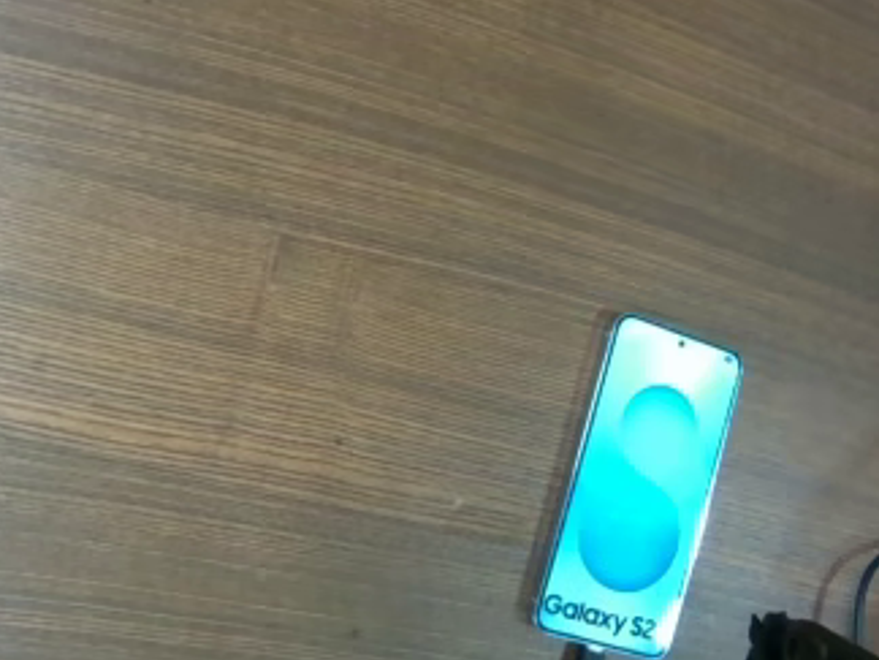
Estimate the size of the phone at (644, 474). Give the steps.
Actual size ≈ 14.6 cm
Endpoints: (598, 647), (682, 332)
Size in pixels = √((682 − 598)² + (647 − 332)²) = 326 px
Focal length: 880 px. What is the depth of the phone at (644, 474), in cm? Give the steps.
Depth = focal length × actual size ÷ size in pixels = 880 × 14.6 ÷ 326 = 39.4 cm
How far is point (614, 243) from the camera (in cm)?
40.3
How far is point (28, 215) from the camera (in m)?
0.34
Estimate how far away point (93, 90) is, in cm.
34.3
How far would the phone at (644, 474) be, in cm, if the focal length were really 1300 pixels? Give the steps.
Depth = focal length × actual size ÷ size in pixels = 1300 × 14.6 ÷ 326 = 58.2 cm
